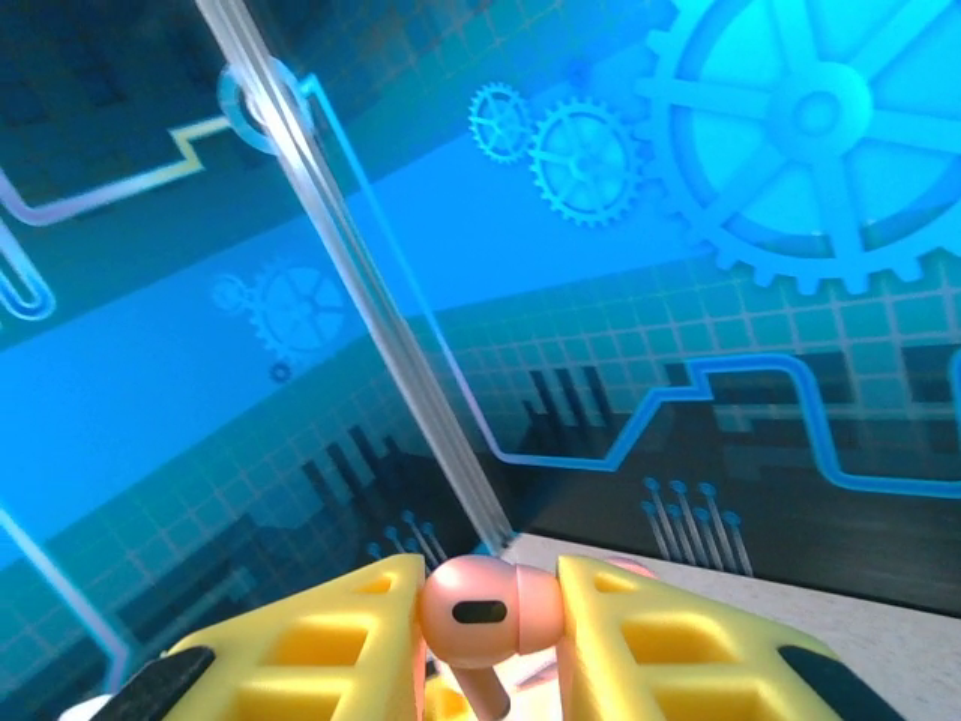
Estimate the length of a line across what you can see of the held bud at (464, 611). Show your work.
Physical size ≈ 1.8 cm
Endpoints: (425, 584), (526, 654)
Size in pixels = √((526 - 425)² + (654 - 584)²) = 123 px
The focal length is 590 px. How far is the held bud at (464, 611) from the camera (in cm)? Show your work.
Distance from the camera = focal length × physical size / size in pixels = 590 × 1.8 / 123 = 8.6 cm
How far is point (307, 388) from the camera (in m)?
0.82
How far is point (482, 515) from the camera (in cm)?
99.0
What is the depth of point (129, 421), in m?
0.67
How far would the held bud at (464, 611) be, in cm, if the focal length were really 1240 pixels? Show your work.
Distance from the camera = focal length × physical size / size in pixels = 1240 × 1.8 / 123 = 18.1 cm
